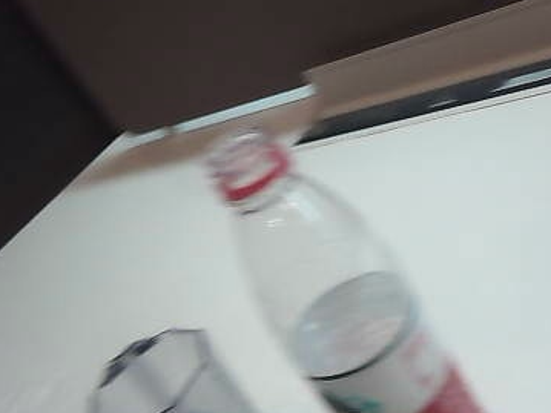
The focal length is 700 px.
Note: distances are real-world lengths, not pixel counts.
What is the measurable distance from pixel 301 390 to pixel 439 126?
13.33 inches

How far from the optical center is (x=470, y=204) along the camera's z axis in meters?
0.57

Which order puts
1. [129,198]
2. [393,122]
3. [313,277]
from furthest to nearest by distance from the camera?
[129,198], [393,122], [313,277]

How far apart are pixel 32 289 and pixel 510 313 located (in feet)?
2.15

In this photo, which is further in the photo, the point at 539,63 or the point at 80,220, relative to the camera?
the point at 80,220

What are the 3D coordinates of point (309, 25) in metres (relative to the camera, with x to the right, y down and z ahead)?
(0.043, -0.228, 0.881)

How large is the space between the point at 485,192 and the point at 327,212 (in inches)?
13.02

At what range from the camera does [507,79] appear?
720 millimetres

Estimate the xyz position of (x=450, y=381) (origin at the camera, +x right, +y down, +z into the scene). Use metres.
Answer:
(0.080, 0.080, 0.312)

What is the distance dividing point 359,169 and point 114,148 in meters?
0.67

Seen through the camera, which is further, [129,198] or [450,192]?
[129,198]

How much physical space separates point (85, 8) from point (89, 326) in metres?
0.49

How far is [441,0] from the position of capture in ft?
2.58

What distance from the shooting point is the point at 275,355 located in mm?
540

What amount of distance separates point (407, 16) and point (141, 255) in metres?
0.42

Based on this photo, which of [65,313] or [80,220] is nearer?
[65,313]

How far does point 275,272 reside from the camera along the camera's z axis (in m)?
0.28

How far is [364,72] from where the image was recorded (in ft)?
2.78

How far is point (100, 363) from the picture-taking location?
669 millimetres

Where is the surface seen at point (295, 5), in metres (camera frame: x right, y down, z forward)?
(0.025, -0.249, 0.869)

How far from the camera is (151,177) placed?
104.2 cm

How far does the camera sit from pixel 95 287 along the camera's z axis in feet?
2.68

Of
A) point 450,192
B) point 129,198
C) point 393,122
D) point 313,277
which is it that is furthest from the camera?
point 129,198
